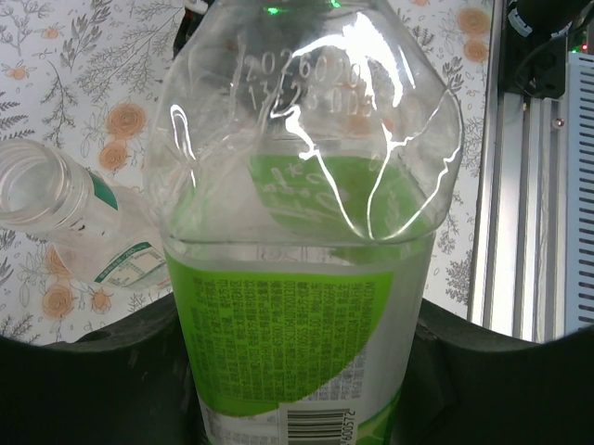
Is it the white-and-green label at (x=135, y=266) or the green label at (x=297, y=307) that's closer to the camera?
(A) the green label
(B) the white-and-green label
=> A
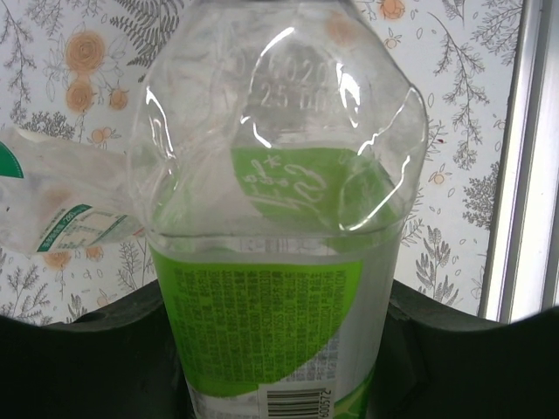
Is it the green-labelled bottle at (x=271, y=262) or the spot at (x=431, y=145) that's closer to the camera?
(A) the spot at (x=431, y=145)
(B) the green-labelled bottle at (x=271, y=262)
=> B
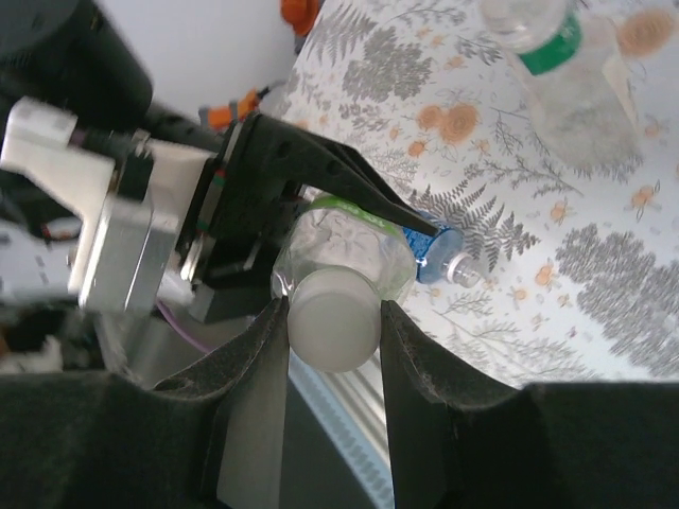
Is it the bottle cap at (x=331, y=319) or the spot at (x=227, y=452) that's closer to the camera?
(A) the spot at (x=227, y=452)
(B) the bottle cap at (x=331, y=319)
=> A
